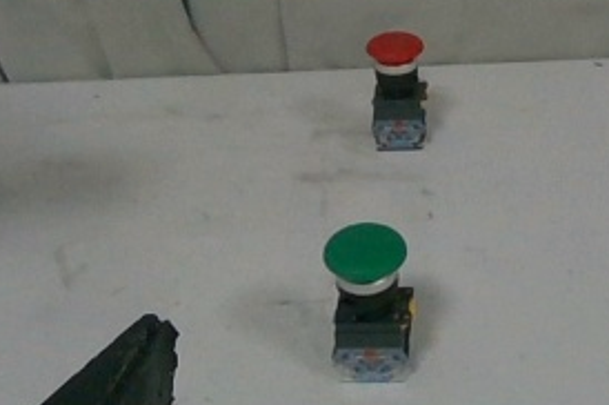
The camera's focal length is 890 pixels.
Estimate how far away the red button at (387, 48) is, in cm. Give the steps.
True size ~ 3.7 cm
Edges: (367, 48), (423, 48)
Apparent size = 423 - 367 = 56 px
Depth = focal length * true size / apparent size = 890 * 3.7 / 56 = 58.8 cm
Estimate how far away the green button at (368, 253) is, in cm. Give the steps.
True size ~ 3.6 cm
Edges: (325, 253), (405, 253)
Apparent size = 405 - 325 = 80 px
Depth = focal length * true size / apparent size = 890 * 3.6 / 80 = 40.0 cm
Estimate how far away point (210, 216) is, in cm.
55.7
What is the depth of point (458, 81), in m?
0.695
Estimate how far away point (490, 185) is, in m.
0.577
